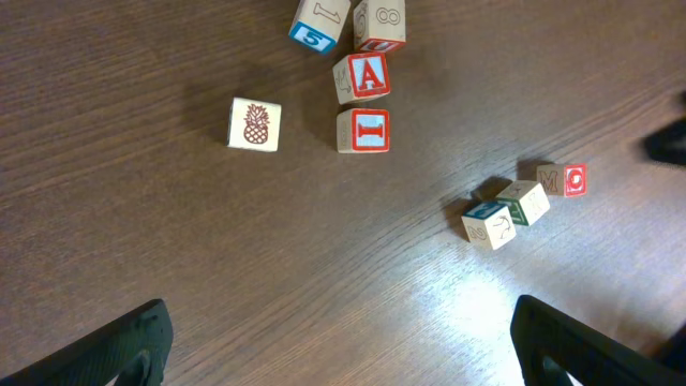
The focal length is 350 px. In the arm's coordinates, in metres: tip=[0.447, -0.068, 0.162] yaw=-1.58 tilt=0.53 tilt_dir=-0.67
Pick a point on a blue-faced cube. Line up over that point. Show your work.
Blue-faced cube: pixel (315, 17)
Going straight down, the gripper lands at: (262, 228)
Offset right in the picture ≈ 0.031 m
Offset up in the picture ≈ 0.145 m
Picture right, in the arm's axes = (cos(yaw), sin(yaw)) = (cos(-1.58), sin(-1.58)) = (-0.009, -1.000)
Picture up, in the arm's axes = (-sin(yaw), cos(yaw)) = (1.000, -0.009)
Move = offset right × picture right + offset up × picture up = 0.031 × (-0.009, -1.000) + 0.145 × (1.000, -0.009) = (0.145, -0.032) m
Goal = tip + move = (0.447, -0.068) + (0.145, -0.032) = (0.592, -0.100) m
Length of the move = √(0.145² + (-0.032)²) = 0.148 m
Already lined up (within 0.02 m)? 0.148 ≥ 0.02, so no
